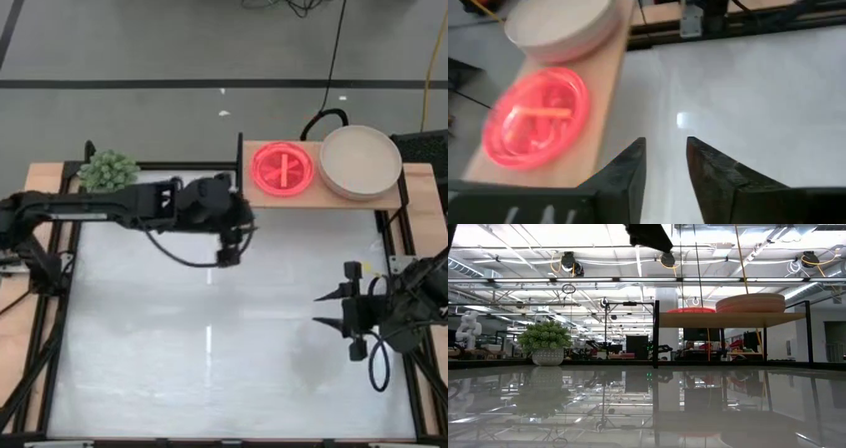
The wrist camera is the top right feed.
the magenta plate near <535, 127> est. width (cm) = 15.4
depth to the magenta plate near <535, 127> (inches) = 11.5
